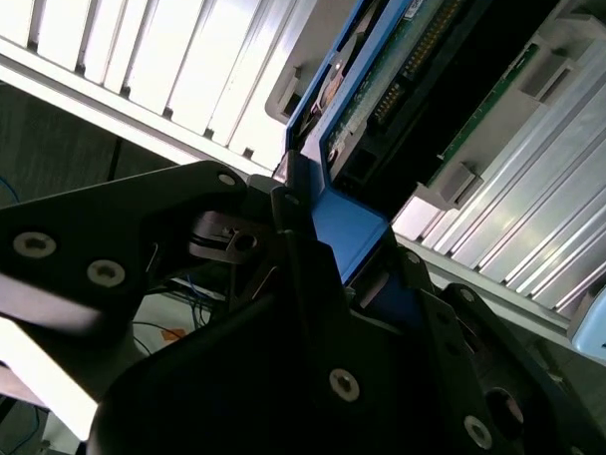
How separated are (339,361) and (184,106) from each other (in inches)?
12.92

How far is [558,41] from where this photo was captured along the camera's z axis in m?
0.306

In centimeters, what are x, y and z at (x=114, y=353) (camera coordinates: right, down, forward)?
(-3.3, 2.2, 6.9)

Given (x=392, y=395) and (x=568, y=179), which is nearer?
(x=392, y=395)

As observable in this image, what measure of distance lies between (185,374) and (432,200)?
354 millimetres

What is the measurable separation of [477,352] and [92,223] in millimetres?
98

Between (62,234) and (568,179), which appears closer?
(62,234)

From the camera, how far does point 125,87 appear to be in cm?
34.2

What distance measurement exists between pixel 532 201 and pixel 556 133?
69 mm

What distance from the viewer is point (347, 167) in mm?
125

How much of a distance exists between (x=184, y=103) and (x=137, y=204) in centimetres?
28.9

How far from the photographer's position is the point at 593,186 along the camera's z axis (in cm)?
38.4

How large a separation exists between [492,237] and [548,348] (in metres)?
1.569

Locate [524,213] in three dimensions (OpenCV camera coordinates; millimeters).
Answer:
(225, -15, 400)

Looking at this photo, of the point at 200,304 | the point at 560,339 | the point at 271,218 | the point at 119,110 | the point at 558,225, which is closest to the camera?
the point at 271,218

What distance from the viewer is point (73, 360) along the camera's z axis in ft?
0.213

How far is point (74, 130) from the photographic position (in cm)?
119.8

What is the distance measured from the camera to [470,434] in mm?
68

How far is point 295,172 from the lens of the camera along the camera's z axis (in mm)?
143

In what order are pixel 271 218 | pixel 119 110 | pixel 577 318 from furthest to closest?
pixel 577 318 > pixel 119 110 > pixel 271 218

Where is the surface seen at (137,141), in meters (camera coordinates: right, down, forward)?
(-0.155, -0.081, 0.364)

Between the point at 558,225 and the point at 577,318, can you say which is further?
the point at 577,318

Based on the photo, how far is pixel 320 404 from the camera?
61 millimetres
